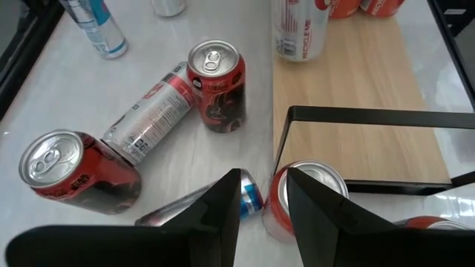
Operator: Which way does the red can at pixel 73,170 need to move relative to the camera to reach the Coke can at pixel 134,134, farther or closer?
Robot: farther
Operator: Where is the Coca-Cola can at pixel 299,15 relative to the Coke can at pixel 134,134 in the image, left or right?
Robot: right
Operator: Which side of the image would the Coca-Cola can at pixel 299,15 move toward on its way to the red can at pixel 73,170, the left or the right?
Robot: left
